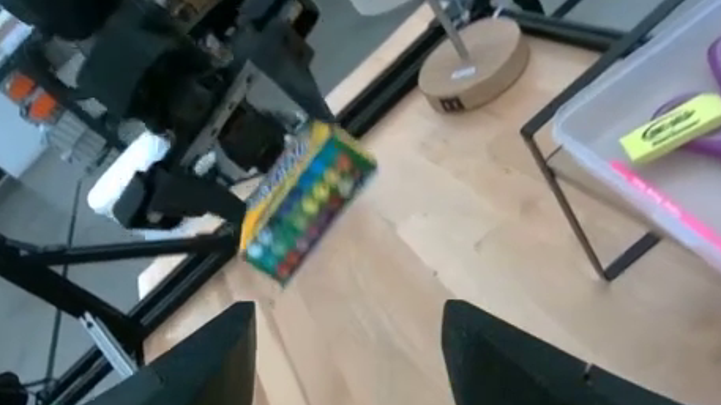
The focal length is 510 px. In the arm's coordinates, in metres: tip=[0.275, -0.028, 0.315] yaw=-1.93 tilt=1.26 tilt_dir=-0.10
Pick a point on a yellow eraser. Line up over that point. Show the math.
Yellow eraser: at (704, 112)
Where the gripper would land: below the picture
Error right in the picture ~ 0.125 m
Error up in the picture ~ 0.167 m
Picture right, in the arm's axes = (cos(yaw), sin(yaw)) = (cos(-1.93), sin(-1.93)) = (-0.352, -0.936)
Picture up, in the arm's axes = (-sin(yaw), cos(yaw)) = (0.936, -0.352)
Move = error right * picture right + error up * picture up = 0.125 * (-0.352, -0.936) + 0.167 * (0.936, -0.352) = (0.112, -0.176) m
Goal = tip + move = (0.275, -0.028) + (0.112, -0.176) = (0.387, -0.204) m
Length of the move = sqrt(0.112**2 + (-0.176)**2) = 0.209 m
Lined up before the move (within 0.02 m)? 0.209 >= 0.02, so no
